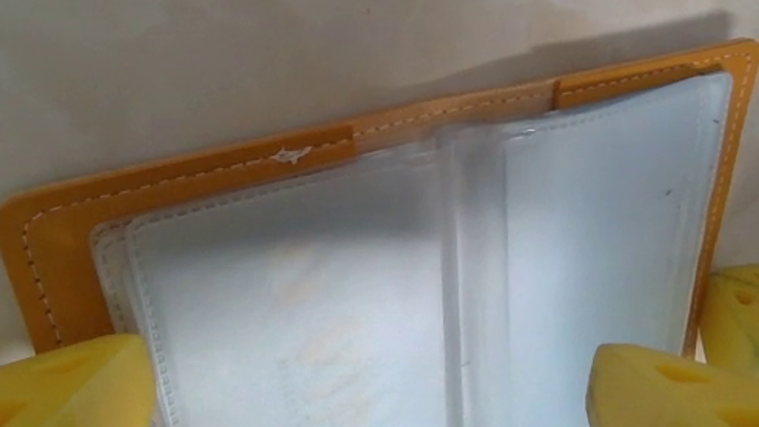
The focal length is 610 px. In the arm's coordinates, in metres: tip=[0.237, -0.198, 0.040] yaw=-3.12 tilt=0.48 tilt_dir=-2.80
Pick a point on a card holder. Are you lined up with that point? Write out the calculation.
Card holder: pixel (374, 329)
Going straight down, the gripper lands at: (325, 307)
Gap right in the image ≈ 0.010 m
Gap up in the image ≈ -0.007 m
Image right, in the arm's axes = (cos(yaw), sin(yaw)) = (cos(-3.12), sin(-3.12)) = (-1.000, -0.022)
Image up, in the arm's axes = (-sin(yaw), cos(yaw)) = (0.022, -1.000)
Move = gap right · image right + gap up · image up = 0.010 · (-1.000, -0.022) + (-0.007) · (0.022, -1.000) = (-0.010, 0.007) m
Goal = tip + move = (0.237, -0.198) + (-0.010, 0.007) = (0.227, -0.191) m
Distance to move = √((-0.010)² + 0.007²) = 0.012 m
Lined up (within 0.02 m)? 0.012 < 0.02, so yes
